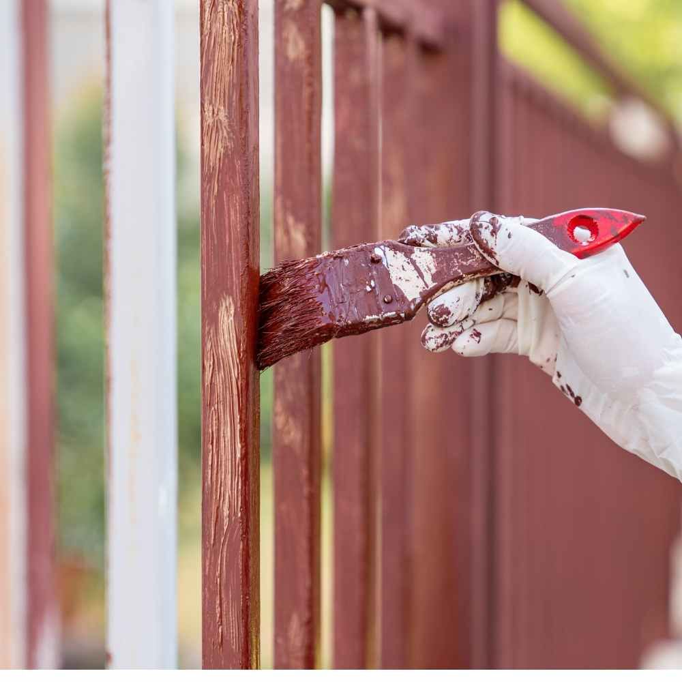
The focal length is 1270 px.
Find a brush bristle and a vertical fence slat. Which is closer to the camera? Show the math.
Brush bristle: pixel (290, 312), depth ≈ 63.8 cm
Vertical fence slat: pixel (361, 348), depth ≈ 86.6 cm
Depths: 63.8 < 86.6
Closer: brush bristle
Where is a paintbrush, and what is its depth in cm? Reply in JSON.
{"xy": [395, 282], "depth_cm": 63.7}
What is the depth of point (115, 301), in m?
0.691
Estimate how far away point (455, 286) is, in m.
0.648
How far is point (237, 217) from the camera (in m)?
0.622
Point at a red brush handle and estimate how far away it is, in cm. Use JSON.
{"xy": [588, 229], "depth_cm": 63.6}
